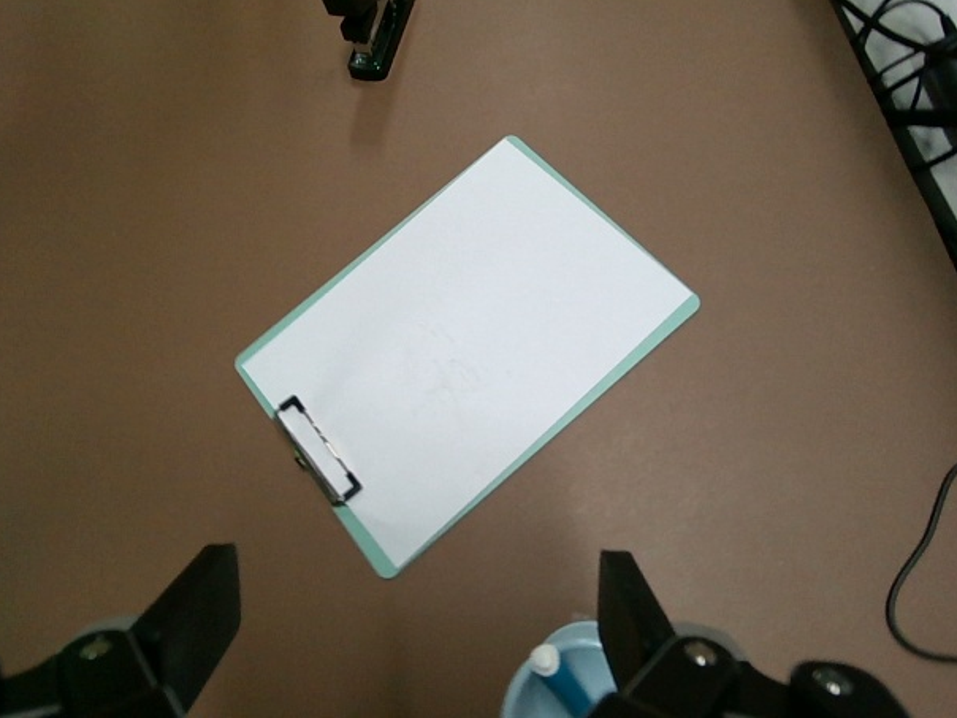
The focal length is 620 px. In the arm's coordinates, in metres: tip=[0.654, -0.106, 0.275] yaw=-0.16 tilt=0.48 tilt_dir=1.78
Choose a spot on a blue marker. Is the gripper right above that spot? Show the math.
Blue marker: pixel (564, 677)
Going straight down, the gripper lands at: (523, 555)
Error right in the picture ≈ 0.028 m
Error up in the picture ≈ -0.061 m
Picture right, in the arm's axes = (cos(yaw), sin(yaw)) = (cos(-0.16), sin(-0.16)) = (0.987, -0.159)
Picture up, in the arm's axes = (-sin(yaw), cos(yaw)) = (0.159, 0.987)
Move = error right × picture right + error up × picture up = 0.028 × (0.987, -0.159) + (-0.061) × (0.159, 0.987) = (0.018, -0.065) m
New position = tip + move = (0.654, -0.106) + (0.018, -0.065) = (0.672, -0.171) m
Length of the move = √(0.018² + (-0.065)²) = 0.067 m
Lined up (within 0.02 m)? 0.067 ≥ 0.02, so no
